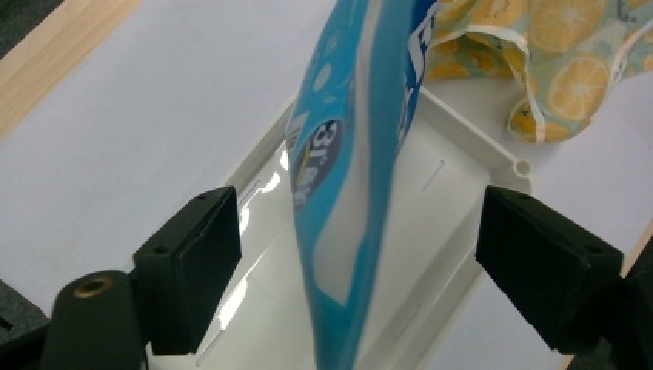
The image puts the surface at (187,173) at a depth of 29.3 cm.
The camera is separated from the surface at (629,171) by 31.2 cm.
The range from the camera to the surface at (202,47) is 30.9 cm.
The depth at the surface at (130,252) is 28.1 cm.
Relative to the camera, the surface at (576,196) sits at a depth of 30.6 cm.
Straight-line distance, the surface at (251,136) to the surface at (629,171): 35.3 cm.
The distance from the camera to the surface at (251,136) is 30.0 cm.
